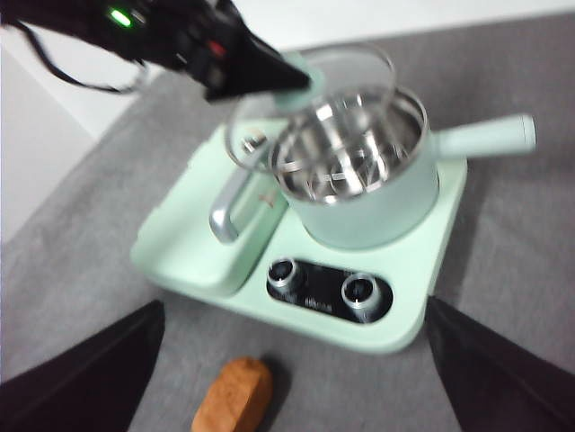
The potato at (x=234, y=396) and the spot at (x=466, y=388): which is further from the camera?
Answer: As for the potato at (x=234, y=396) and the spot at (x=466, y=388), the farther away is the potato at (x=234, y=396).
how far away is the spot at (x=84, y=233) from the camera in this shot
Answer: The estimated depth of the spot at (x=84, y=233) from the camera is 0.719 meters.
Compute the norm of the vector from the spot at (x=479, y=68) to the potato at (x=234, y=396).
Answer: A straight line from the spot at (x=479, y=68) to the potato at (x=234, y=396) would be 0.535 meters long.
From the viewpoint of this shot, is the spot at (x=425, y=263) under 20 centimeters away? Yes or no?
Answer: No
